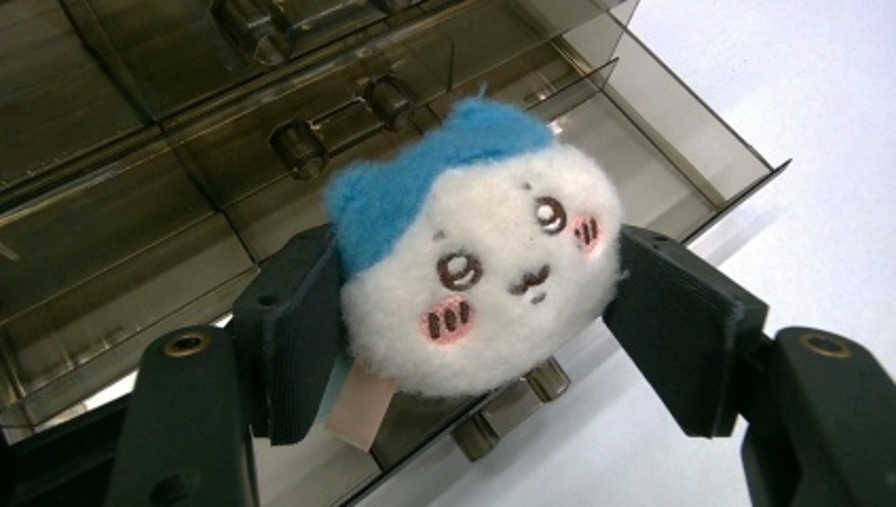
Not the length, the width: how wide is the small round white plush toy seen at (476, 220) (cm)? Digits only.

5.8

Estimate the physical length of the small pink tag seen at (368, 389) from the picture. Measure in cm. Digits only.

1.4

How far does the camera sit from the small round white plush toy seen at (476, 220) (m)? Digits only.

0.082

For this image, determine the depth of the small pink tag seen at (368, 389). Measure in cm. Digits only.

8.9

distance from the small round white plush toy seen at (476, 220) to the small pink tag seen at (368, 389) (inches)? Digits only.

1.5

